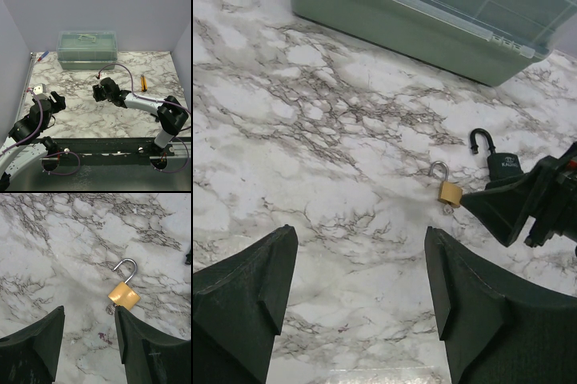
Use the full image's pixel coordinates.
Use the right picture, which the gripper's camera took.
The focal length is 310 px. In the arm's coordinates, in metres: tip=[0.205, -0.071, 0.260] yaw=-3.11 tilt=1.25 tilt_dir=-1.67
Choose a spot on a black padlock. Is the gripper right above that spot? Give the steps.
Black padlock: at (506, 166)
Where the gripper would land: (293, 280)
Error right in the picture ≈ 0.325 m
Error up in the picture ≈ 0.189 m
Picture right, in the arm's axes = (cos(yaw), sin(yaw)) = (cos(-3.11), sin(-3.11)) = (-1.000, -0.032)
Picture up, in the arm's axes = (-sin(yaw), cos(yaw)) = (0.032, -1.000)
Move = error right · picture right + error up · picture up = 0.325 · (-1.000, -0.032) + 0.189 · (0.032, -1.000) = (-0.319, -0.199) m
Goal = tip + move = (0.205, -0.071) + (-0.319, -0.199) = (-0.114, -0.270) m
Distance to move = √((-0.319)² + (-0.199)²) = 0.376 m
Lined up (within 0.02 m)? 0.376 ≥ 0.02, so no
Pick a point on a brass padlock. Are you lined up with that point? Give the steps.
Brass padlock: at (450, 193)
Where the gripper would land: (293, 280)
Error right in the picture ≈ 0.221 m
Error up in the picture ≈ 0.134 m
Picture right, in the arm's axes = (cos(yaw), sin(yaw)) = (cos(-3.11), sin(-3.11)) = (-1.000, -0.032)
Picture up, in the arm's axes = (-sin(yaw), cos(yaw)) = (0.032, -1.000)
Move = error right · picture right + error up · picture up = 0.221 · (-1.000, -0.032) + 0.134 · (0.032, -1.000) = (-0.217, -0.141) m
Goal = tip + move = (0.205, -0.071) + (-0.217, -0.141) = (-0.012, -0.212) m
Distance to move = √((-0.217)² + (-0.141)²) = 0.259 m
Lined up (within 0.02 m)? 0.259 ≥ 0.02, so no
